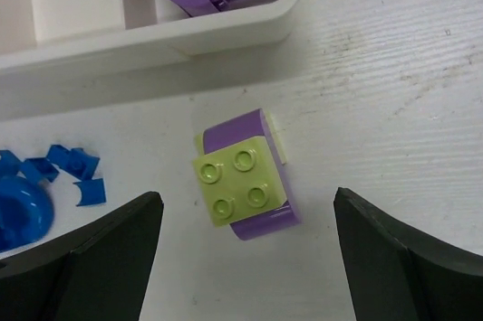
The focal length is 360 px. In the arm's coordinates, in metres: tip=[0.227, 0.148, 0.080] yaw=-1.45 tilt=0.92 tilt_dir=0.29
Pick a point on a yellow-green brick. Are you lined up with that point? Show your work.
Yellow-green brick: at (238, 178)
Spot straight below the gripper: (248, 197)
Error right in the image ≈ -0.004 m
Error up in the image ≈ 0.008 m
Image right, in the arm's axes = (cos(yaw), sin(yaw)) = (cos(-1.45), sin(-1.45)) = (0.121, -0.993)
Image up, in the arm's axes = (-sin(yaw), cos(yaw)) = (0.993, 0.121)
Move = error right * image right + error up * image up = -0.004 * (0.121, -0.993) + 0.008 * (0.993, 0.121) = (0.007, 0.005) m
Goal = tip + move = (0.227, 0.148) + (0.007, 0.005) = (0.234, 0.153) m
Length of the move = sqrt(0.007^2 + 0.005^2) = 0.009 m
Lined up (within 0.02 m)? 0.009 < 0.02, so yes
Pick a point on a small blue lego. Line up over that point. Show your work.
Small blue lego: at (91, 189)
Spot straight below the gripper: (248, 197)
Error right in the image ≈ -0.116 m
Error up in the image ≈ -0.002 m
Image right, in the arm's axes = (cos(yaw), sin(yaw)) = (cos(-1.45), sin(-1.45)) = (0.121, -0.993)
Image up, in the arm's axes = (-sin(yaw), cos(yaw)) = (0.993, 0.121)
Move = error right * image right + error up * image up = -0.116 * (0.121, -0.993) + (-0.002) * (0.993, 0.121) = (-0.016, 0.115) m
Goal = tip + move = (0.227, 0.148) + (-0.016, 0.115) = (0.211, 0.263) m
Length of the move = sqrt((-0.016)^2 + 0.115^2) = 0.116 m
Lined up already (within 0.02 m)? 0.116 >= 0.02, so no
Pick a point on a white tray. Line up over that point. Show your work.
White tray: at (73, 4)
Spot straight below the gripper: (248, 197)
Error right in the image ≈ -0.125 m
Error up in the image ≈ 0.116 m
Image right, in the arm's axes = (cos(yaw), sin(yaw)) = (cos(-1.45), sin(-1.45)) = (0.121, -0.993)
Image up, in the arm's axes = (-sin(yaw), cos(yaw)) = (0.993, 0.121)
Move = error right * image right + error up * image up = -0.125 * (0.121, -0.993) + 0.116 * (0.993, 0.121) = (0.100, 0.138) m
Goal = tip + move = (0.227, 0.148) + (0.100, 0.138) = (0.327, 0.286) m
Length of the move = sqrt(0.100^2 + 0.138^2) = 0.170 m
Lined up already (within 0.02 m)? 0.170 >= 0.02, so no
